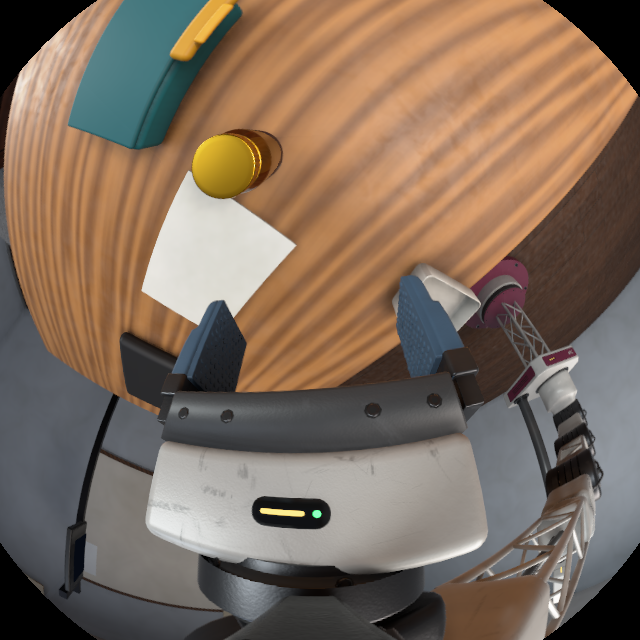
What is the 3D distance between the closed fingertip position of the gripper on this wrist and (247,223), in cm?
17.9

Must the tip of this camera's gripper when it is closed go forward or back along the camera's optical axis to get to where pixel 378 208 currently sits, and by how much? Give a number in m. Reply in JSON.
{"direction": "forward", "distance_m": 0.109}

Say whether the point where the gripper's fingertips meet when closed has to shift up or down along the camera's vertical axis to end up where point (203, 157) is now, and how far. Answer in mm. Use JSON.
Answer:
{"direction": "up", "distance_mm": 104}

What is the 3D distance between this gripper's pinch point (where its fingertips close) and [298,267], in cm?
17.8

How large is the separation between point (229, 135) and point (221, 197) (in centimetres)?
4.5

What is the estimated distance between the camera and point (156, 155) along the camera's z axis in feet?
0.582

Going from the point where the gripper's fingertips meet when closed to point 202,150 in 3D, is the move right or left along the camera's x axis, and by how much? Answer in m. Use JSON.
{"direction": "left", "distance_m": 0.074}

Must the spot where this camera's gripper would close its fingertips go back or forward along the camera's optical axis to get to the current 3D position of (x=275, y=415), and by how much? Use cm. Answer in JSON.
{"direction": "back", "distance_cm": 6.9}

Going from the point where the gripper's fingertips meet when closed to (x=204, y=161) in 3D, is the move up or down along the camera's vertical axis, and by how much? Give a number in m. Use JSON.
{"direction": "up", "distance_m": 0.102}

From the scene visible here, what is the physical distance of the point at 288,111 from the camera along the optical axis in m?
0.165

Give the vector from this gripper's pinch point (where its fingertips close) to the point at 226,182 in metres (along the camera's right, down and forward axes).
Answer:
(-0.060, -0.089, 0.000)

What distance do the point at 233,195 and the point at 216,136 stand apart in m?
0.045

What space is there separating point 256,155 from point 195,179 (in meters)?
0.046

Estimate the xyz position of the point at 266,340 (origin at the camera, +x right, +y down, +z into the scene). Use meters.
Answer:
(-0.091, 0.035, 0.393)

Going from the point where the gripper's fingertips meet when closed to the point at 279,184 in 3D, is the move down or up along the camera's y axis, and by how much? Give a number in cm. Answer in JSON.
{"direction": "up", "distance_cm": 14.2}

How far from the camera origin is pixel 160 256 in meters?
0.269

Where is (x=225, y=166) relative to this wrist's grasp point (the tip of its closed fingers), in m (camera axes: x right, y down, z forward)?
(-0.059, -0.097, -0.008)

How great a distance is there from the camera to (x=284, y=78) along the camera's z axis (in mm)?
138

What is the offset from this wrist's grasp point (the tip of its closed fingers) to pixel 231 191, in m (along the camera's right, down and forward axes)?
(-0.057, -0.084, 0.005)

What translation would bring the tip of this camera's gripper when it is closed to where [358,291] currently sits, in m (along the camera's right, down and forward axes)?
(0.057, -0.036, 0.191)
